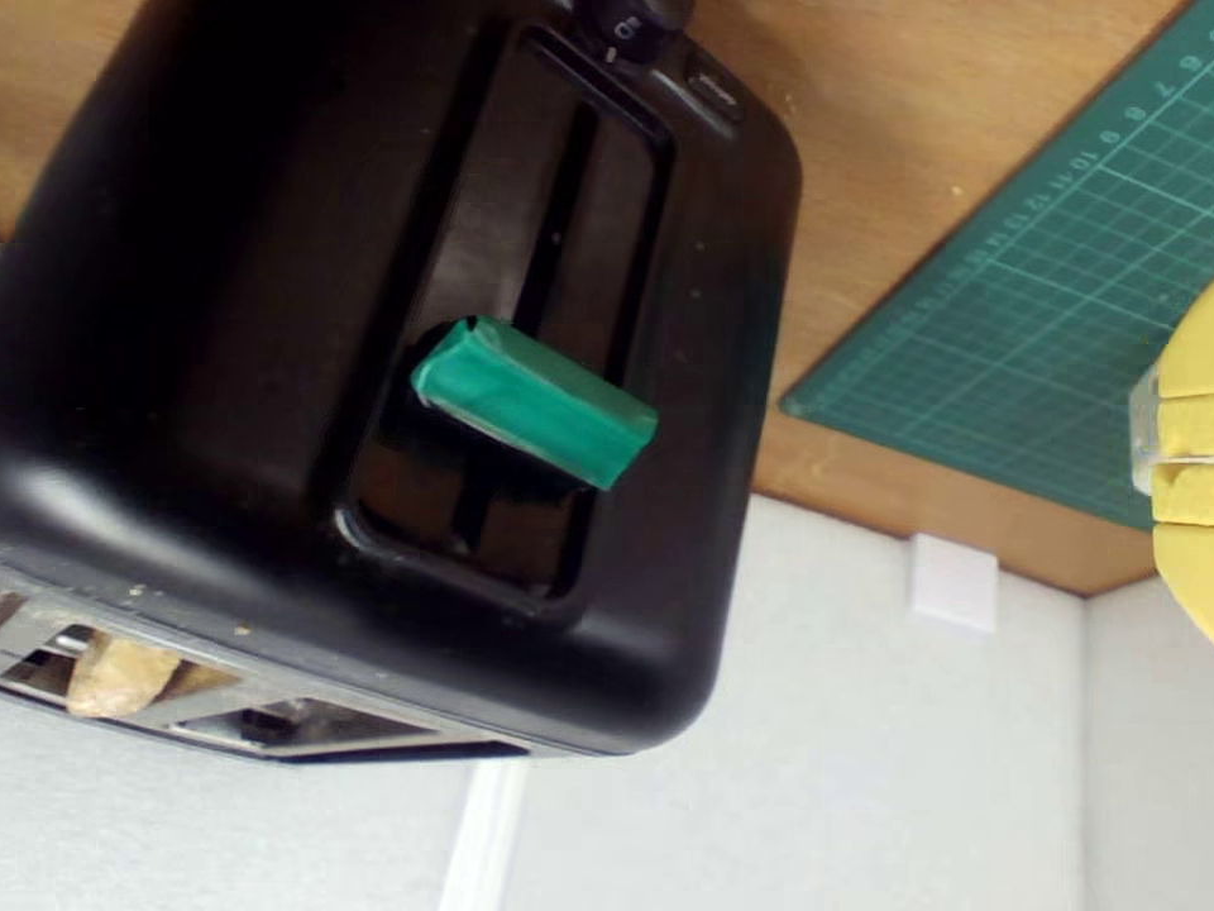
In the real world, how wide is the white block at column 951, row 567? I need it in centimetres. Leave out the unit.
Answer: 7.3
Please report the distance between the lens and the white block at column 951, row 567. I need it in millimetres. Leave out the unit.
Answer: 746
